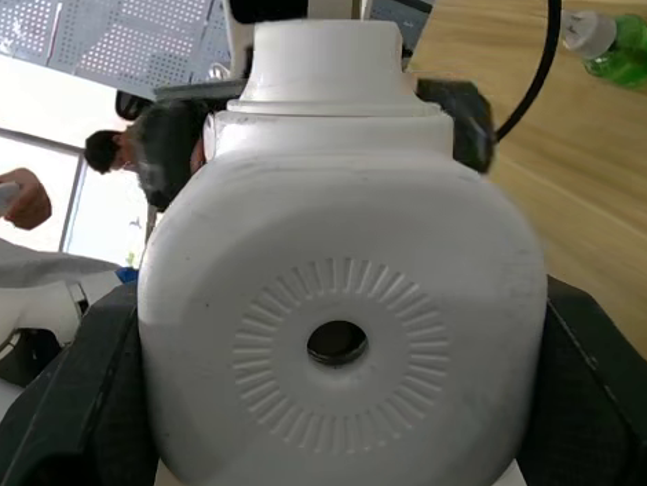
Tell me the distance from the camera to pixel (470,214). Roughly is fine. Say it as you would aloud. Three inches.
Distance, pixel (470,214) to pixel (588,22)? Roughly is fine. Say it as you would aloud. Fourteen inches.
How much distance separates the camera from pixel (588,384)? Roughly is fine. Say it as you would aloud. Three inches.
in the picture how much farther away pixel (588,22) is than pixel (296,269)
Roughly is fine. Say it as you would aloud. Eleven inches.
